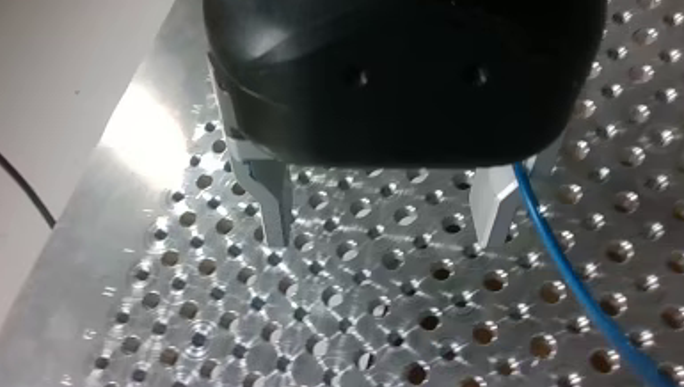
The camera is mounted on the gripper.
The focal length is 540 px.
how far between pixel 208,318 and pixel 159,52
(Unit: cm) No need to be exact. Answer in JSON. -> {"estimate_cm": 16}
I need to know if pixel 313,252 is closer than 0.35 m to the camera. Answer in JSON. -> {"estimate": true}
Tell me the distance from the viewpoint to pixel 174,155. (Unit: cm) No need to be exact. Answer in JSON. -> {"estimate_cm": 27}
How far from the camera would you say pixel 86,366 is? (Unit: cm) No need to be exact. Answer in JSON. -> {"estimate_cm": 23}
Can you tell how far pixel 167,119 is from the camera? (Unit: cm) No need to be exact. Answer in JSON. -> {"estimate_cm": 28}
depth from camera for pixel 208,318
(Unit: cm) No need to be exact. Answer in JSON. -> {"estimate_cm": 23}
